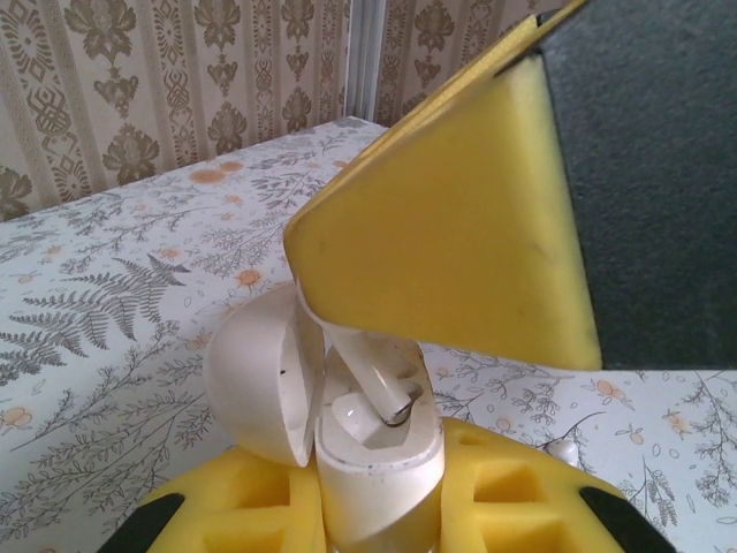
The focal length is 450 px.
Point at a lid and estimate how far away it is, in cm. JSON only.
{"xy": [265, 357], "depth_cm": 6.3}
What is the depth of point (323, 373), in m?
0.08
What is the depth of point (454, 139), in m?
0.05
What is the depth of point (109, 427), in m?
0.26
